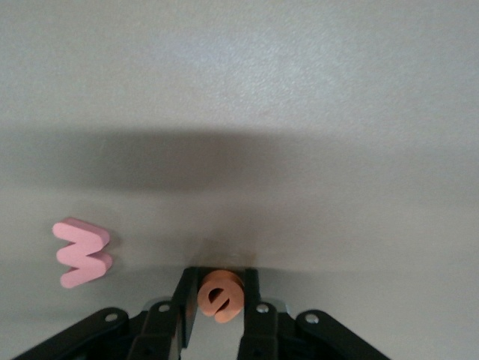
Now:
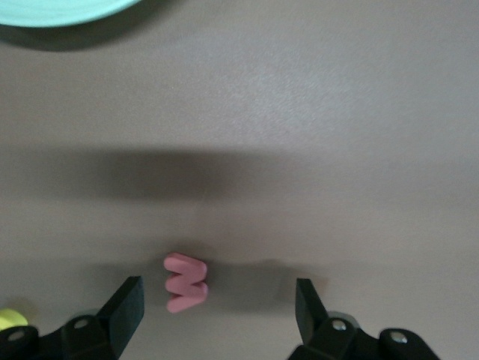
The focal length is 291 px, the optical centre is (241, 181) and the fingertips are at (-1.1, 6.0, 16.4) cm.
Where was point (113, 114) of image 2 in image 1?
out of view
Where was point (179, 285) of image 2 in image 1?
[72, 256]
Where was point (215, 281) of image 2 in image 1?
[122, 254]
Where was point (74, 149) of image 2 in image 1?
out of view
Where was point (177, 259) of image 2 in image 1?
[70, 225]
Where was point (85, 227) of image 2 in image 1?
out of view
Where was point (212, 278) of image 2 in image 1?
[118, 250]
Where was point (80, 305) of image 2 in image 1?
out of view
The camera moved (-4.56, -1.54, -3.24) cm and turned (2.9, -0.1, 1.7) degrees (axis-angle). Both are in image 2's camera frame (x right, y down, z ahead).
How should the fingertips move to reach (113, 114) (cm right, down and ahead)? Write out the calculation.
Same point in image 1: out of view, so can't triangulate
Depth ≈ 16.6 cm
Right of the camera = (x - centre x) · depth / focal length = (113 - 241) · 16.6 / 291 = -7.3 cm
Down from the camera = (y - centre y) · depth / focal length = (114 - 181) · 16.6 / 291 = -3.8 cm
From the fingertips = (right, down, depth) - fingertips = (-7.3, -3.8, 16.6) - (-1.1, 6.0, 16.4) = (-6.2, -9.8, 0.2) cm
Between the fingers? no
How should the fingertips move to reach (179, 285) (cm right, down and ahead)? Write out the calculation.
Same point in image 1: (72, 256)
Lens distortion: small
Without the rotation = (72, 256) rotated by (-2.9, 0.1, -1.7) degrees = (73, 277)
Shift in x = 73 - 179 = -106 px
Pixels from centre = 73 - 241 = -168 px
Depth = (focal length · move right - pixels from centre · move ahead) / shift = (291 · (-4.56) - (-168) · (-3.24)) / (-106) = (-1326.96 - 544.32) / (-106) = -1871.28 / (-106) = 17.7 cm
Right of the camera = (x - centre x) · depth / focal length = (179 - 241) · 17.7 / 291 = -3.8 cm
Down from the camera = (y - centre y) · depth / focal length = (285 - 181) · 17.7 / 291 = 6.3 cm
From the fingertips = (right, down, depth) - fingertips = (-3.8, 6.3, 17.7) - (-1.1, 6.0, 16.4) = (-2.7, 0.3, 1.3) cm
Between the fingers? maybe
